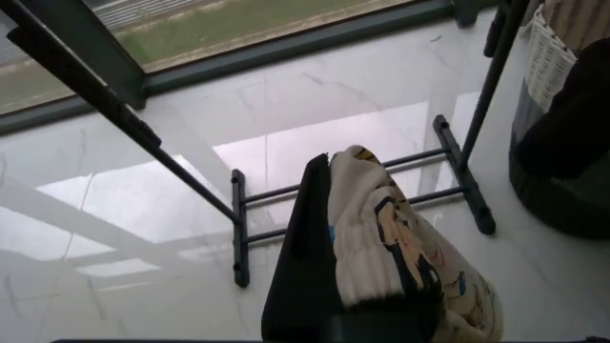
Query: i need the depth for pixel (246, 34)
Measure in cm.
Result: Pixel (246, 34) sits about 134.0 cm away.
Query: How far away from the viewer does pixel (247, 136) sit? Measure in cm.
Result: Around 122.5 cm.
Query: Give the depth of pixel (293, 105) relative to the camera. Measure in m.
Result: Close to 1.245 m.
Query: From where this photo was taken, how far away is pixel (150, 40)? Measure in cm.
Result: Depth: 132.6 cm.
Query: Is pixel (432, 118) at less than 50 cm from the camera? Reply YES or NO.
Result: NO
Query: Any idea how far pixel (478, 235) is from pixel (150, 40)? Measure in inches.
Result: Straight line: 56.7 in.
